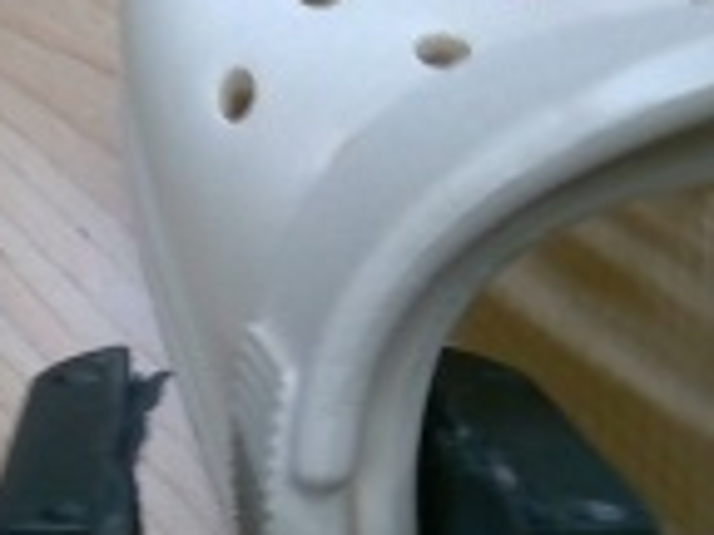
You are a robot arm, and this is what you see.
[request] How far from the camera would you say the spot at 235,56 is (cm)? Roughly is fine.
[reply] 13
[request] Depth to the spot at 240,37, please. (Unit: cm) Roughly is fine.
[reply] 13
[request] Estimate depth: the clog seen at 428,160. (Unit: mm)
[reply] 88
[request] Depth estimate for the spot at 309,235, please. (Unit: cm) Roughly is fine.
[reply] 10
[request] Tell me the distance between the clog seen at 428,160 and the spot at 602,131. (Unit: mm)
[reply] 13
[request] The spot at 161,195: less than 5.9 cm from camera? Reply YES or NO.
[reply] NO
